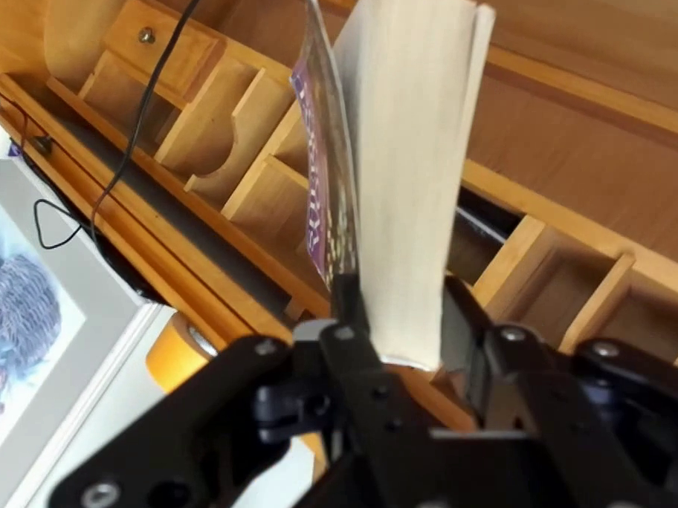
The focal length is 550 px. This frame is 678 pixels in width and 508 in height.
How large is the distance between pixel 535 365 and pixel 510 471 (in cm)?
3.3

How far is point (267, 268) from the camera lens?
54.6 cm

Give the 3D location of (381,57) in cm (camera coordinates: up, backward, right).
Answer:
(5.5, -15.4, 1.1)

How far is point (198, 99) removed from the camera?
0.66 metres

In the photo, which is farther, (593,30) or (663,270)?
(593,30)

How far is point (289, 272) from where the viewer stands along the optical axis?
1.761 feet

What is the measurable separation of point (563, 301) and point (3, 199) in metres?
1.23

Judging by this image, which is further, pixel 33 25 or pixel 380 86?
pixel 33 25

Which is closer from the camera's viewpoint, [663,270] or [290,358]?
[290,358]

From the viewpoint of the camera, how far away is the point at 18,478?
0.96 meters

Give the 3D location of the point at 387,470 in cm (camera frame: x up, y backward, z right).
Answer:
(-3.0, -7.7, 0.7)

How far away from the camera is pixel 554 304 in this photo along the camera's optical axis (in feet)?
1.65

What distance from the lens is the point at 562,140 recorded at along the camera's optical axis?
0.59m

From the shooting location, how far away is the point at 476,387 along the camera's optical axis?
5.50 inches

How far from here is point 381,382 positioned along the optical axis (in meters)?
0.10

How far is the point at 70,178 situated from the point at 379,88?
2.021 ft

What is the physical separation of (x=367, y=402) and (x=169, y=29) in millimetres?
705
